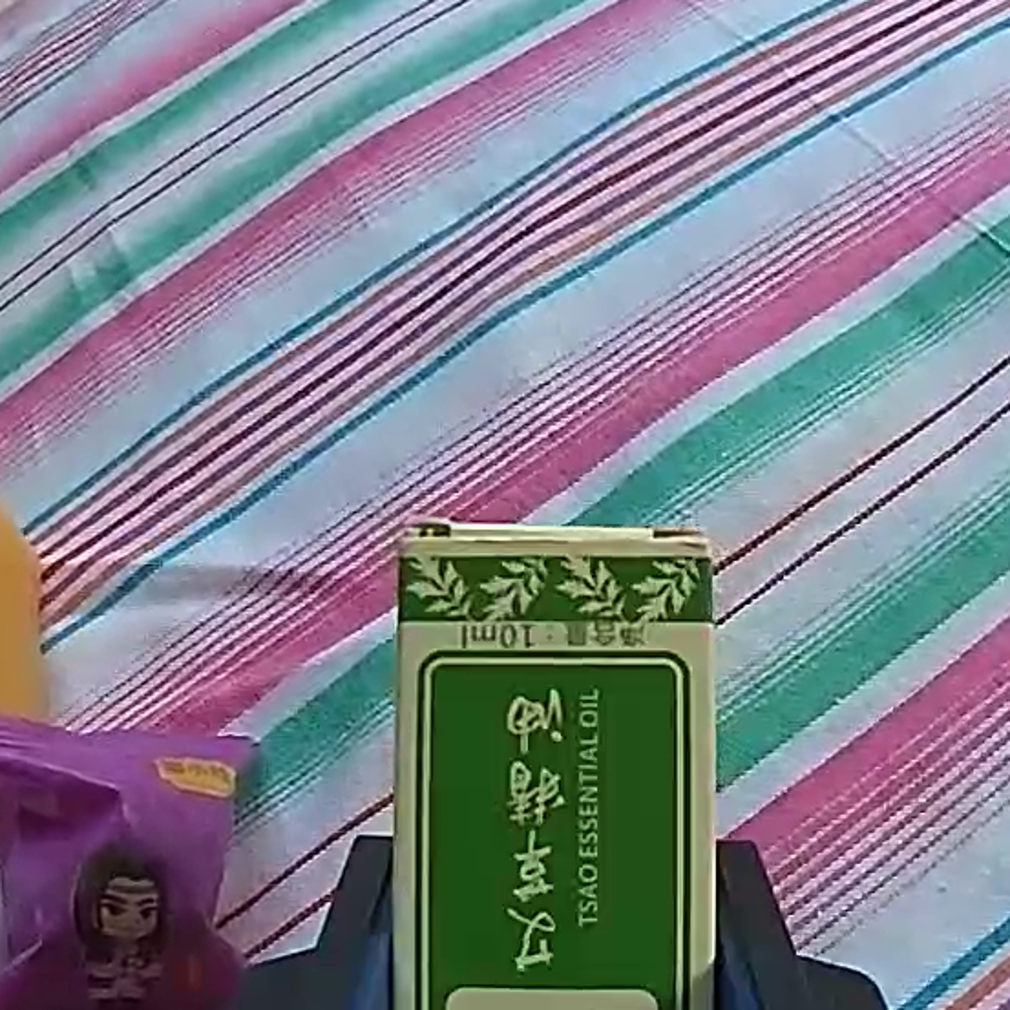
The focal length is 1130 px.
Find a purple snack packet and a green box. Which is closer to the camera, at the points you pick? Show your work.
Purple snack packet: at (112, 883), depth ~ 17.0 cm
Green box: at (557, 652), depth ~ 10.4 cm
Comparison: 10.4 < 17.0
Answer: green box
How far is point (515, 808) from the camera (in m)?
0.100
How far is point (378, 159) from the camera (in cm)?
26.1
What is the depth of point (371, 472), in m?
0.223
